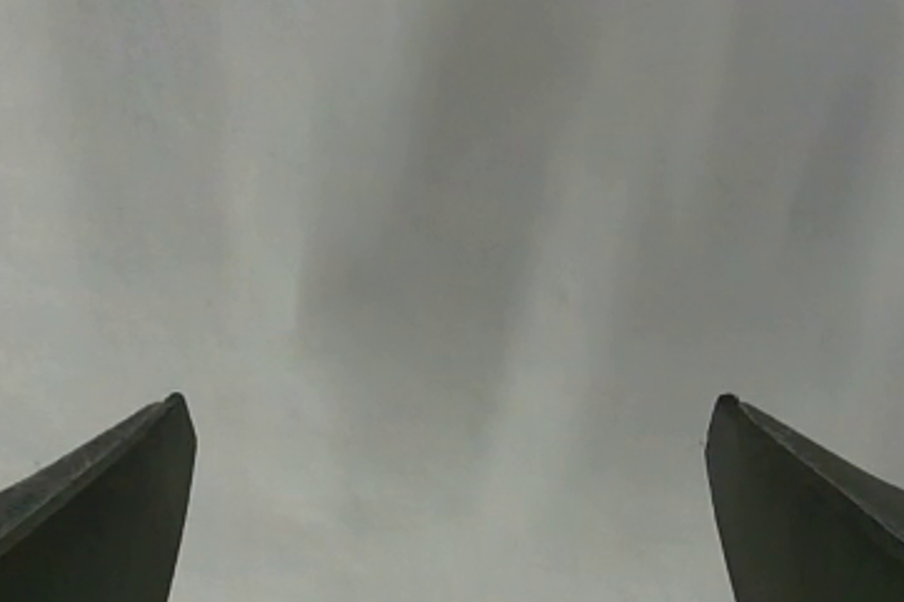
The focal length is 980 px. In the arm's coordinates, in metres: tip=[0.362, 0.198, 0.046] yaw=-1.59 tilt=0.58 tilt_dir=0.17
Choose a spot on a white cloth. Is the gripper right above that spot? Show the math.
White cloth: pixel (445, 83)
Going straight down, the gripper lands at: (470, 353)
Gap right in the image ≈ -0.004 m
Gap up in the image ≈ 0.050 m
Image right, in the arm's axes = (cos(yaw), sin(yaw)) = (cos(-1.59), sin(-1.59)) = (-0.019, -1.000)
Image up, in the arm's axes = (-sin(yaw), cos(yaw)) = (1.000, -0.019)
Move = gap right * image right + gap up * image up = -0.004 * (-0.019, -1.000) + 0.050 * (1.000, -0.019) = (0.050, 0.003) m
Goal = tip + move = (0.362, 0.198) + (0.050, 0.003) = (0.412, 0.201) m
Distance to move = sqrt(0.050^2 + 0.003^2) = 0.050 m
Lined up (within 0.02 m)? 0.050 >= 0.02, so no
